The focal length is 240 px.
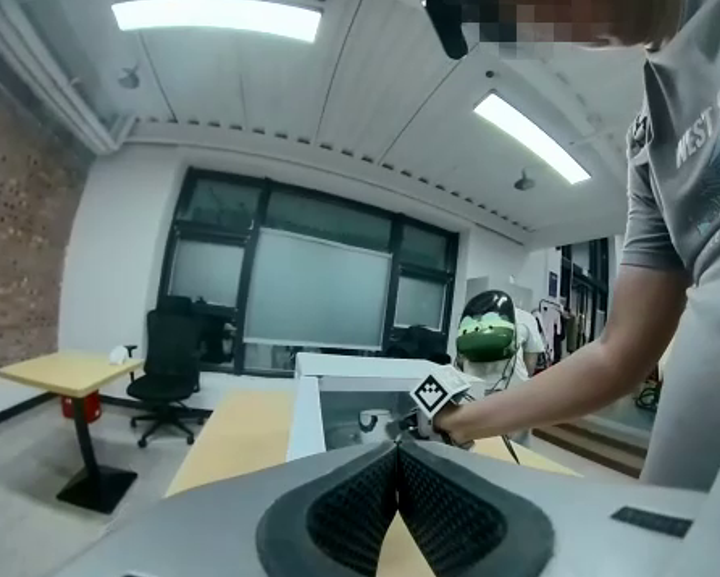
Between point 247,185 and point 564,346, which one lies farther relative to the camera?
point 564,346

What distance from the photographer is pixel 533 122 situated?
5.097 ft

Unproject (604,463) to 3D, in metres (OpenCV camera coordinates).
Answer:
(2.464, 1.726, 1.331)

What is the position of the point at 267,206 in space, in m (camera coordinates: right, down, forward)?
(-1.077, -0.960, 2.776)

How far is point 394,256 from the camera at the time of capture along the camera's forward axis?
3.16m

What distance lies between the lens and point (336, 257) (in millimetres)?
2982

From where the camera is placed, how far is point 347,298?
3.01 meters

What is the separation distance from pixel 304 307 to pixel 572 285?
4.55 meters

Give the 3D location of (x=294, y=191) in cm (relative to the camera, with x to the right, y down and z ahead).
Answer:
(-79.1, -116.3, 288.3)

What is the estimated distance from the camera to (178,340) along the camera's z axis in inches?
76.12

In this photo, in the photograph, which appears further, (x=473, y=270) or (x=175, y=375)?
(x=473, y=270)

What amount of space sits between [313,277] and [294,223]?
67.0 centimetres

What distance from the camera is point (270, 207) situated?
2.80 meters

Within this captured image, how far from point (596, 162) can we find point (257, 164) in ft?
11.59

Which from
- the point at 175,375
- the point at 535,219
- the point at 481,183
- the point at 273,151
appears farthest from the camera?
the point at 535,219

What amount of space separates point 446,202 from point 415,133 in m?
1.06

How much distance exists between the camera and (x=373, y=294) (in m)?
3.10

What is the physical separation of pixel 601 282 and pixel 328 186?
209.65 inches

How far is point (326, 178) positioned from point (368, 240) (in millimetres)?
893

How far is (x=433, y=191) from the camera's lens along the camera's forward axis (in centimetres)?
302.1

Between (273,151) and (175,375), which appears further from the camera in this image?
(273,151)

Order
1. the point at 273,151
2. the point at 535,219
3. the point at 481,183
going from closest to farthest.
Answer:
1. the point at 273,151
2. the point at 481,183
3. the point at 535,219

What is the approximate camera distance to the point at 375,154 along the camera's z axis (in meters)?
2.74
